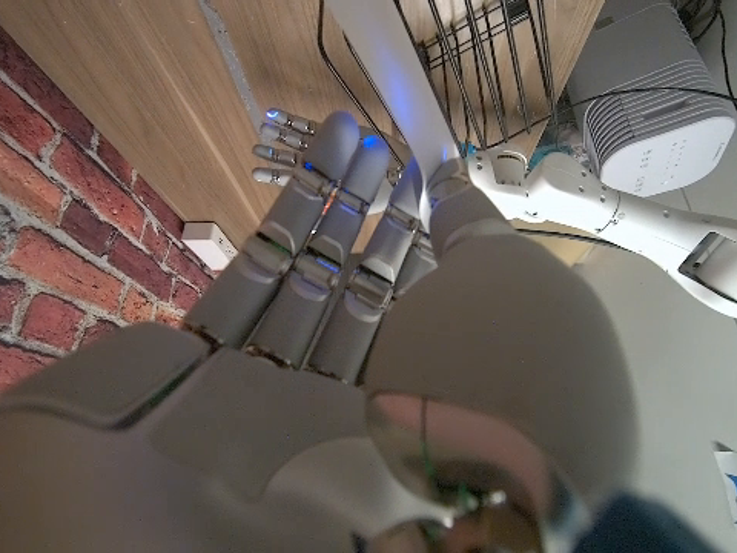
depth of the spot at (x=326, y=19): 42 centimeters
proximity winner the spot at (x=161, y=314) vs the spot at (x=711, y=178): The spot at (x=161, y=314)
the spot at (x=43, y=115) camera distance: 47 centimeters
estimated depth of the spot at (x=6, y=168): 42 centimeters
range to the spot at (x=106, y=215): 57 centimeters
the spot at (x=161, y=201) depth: 71 centimeters
